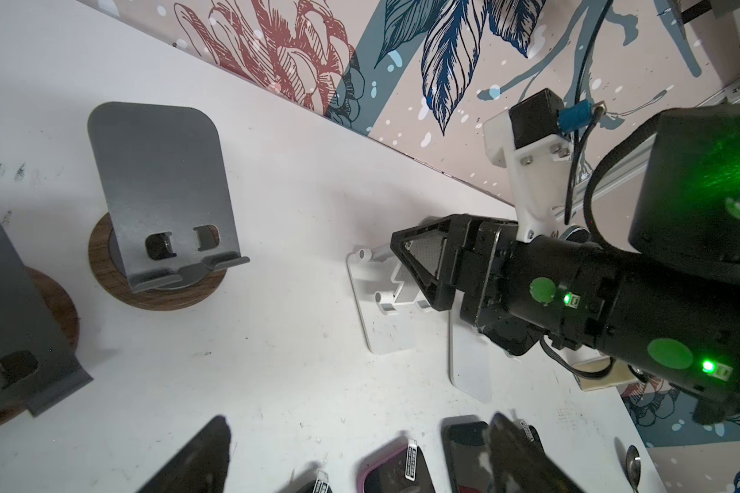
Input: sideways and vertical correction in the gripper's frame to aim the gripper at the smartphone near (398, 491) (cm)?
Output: right by 3.5 / down by 18.5
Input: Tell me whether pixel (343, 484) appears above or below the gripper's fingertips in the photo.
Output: below
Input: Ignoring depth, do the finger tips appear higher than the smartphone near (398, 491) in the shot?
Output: yes
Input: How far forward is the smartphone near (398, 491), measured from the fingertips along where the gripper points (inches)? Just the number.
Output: 3.0
